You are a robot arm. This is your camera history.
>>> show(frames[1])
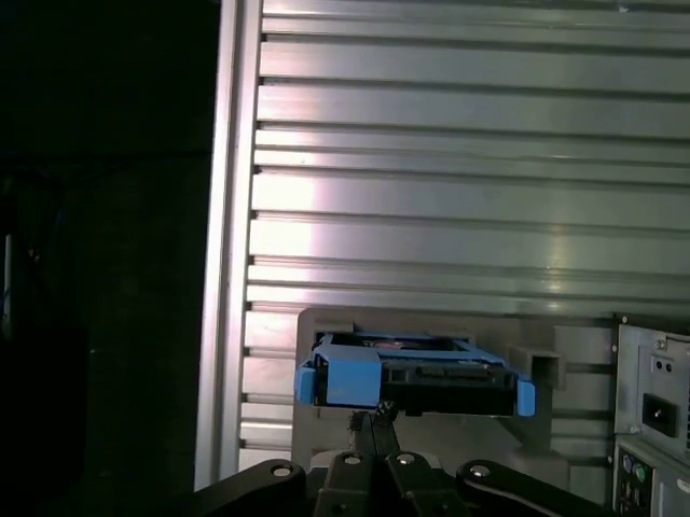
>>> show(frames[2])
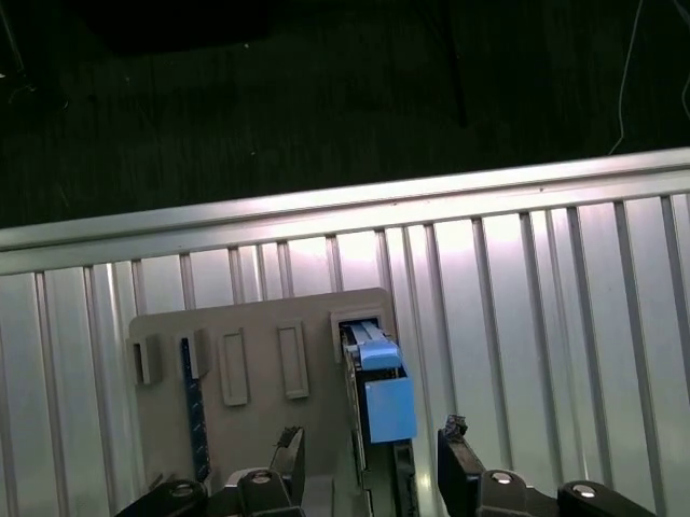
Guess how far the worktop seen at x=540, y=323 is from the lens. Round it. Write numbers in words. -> Fourteen inches.
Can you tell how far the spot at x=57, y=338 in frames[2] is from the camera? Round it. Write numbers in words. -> Thirteen inches.
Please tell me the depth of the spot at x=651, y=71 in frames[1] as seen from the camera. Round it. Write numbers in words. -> Fourteen inches.
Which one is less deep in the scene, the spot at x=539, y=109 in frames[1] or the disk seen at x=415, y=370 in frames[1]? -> The disk seen at x=415, y=370 in frames[1].
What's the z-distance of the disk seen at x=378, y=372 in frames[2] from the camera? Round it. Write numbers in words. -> Seven inches.
